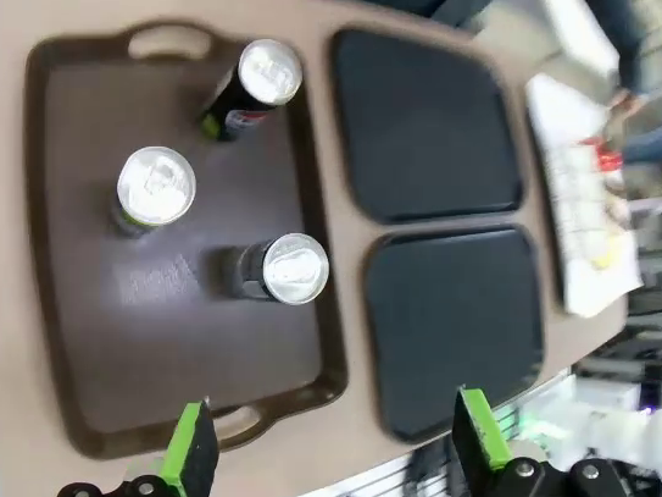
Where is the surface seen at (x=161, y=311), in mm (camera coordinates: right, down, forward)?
(-155, 57, 382)

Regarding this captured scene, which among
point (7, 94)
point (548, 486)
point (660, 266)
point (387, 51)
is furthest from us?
point (660, 266)

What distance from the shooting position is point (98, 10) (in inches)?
14.25

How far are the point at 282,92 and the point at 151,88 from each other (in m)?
0.15

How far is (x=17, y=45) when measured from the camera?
31.8 cm

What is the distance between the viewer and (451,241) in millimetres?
578

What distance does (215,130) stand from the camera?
15.57 inches

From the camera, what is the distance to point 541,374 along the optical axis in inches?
27.01

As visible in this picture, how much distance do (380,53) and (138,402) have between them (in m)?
0.50

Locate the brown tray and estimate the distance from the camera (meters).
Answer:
[170,314], 0.386 meters

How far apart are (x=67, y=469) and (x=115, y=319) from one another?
0.512ft

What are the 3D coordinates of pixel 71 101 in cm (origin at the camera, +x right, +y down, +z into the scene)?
(-24.0, -14.0, 34.7)

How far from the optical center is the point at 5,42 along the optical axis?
0.31 meters

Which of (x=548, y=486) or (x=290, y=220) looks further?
(x=290, y=220)

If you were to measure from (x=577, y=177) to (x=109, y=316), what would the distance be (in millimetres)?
765

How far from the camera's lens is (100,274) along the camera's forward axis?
1.166 feet

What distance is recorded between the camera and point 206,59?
41.8 centimetres

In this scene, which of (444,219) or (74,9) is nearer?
(74,9)
